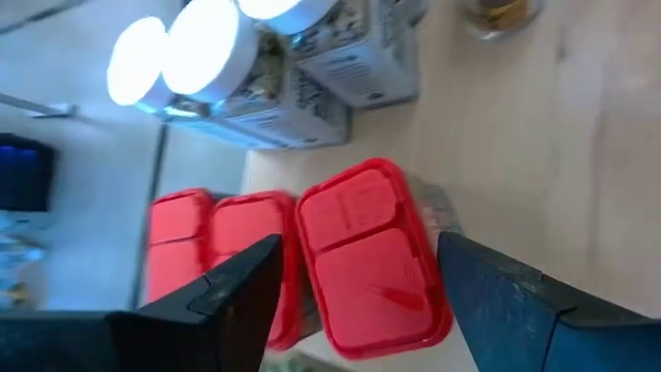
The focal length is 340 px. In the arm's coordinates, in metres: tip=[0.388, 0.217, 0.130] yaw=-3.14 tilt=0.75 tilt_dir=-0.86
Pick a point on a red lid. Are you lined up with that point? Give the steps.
Red lid: pixel (375, 275)
Going straight down, the gripper lands at: (371, 248)
Offset right in the image ≈ 0.001 m
Offset up in the image ≈ -0.009 m
Image right, in the arm's axes = (cos(yaw), sin(yaw)) = (cos(-3.14), sin(-3.14)) = (-1.000, -0.002)
Image up, in the arm's axes = (-sin(yaw), cos(yaw)) = (0.002, -1.000)
Move = offset right · image right + offset up · image up = 0.001 · (-1.000, -0.002) + (-0.009) · (0.002, -1.000) = (-0.001, 0.009) m
Target = tip + move = (0.388, 0.217) + (-0.001, 0.009) = (0.387, 0.226) m
Distance to move = √((-0.001)² + 0.009²) = 0.009 m
Lined up (within 0.02 m)? 0.009 < 0.02, so yes
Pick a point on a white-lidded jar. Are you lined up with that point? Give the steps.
White-lidded jar: pixel (228, 68)
Going straight down, the gripper lands at: (371, 248)
Offset right in the image ≈ -0.046 m
Offset up in the image ≈ 0.068 m
Image right, in the arm's axes = (cos(yaw), sin(yaw)) = (cos(-3.14), sin(-3.14)) = (-1.000, -0.002)
Image up, in the arm's axes = (-sin(yaw), cos(yaw)) = (0.002, -1.000)
Move = offset right · image right + offset up · image up = -0.046 · (-1.000, -0.002) + 0.068 · (0.002, -1.000) = (0.046, -0.068) m
Target = tip + move = (0.388, 0.217) + (0.046, -0.068) = (0.434, 0.149) m
Distance to move = √(0.046² + (-0.068)²) = 0.082 m
Lined up (within 0.02 m)? 0.082 ≥ 0.02, so no
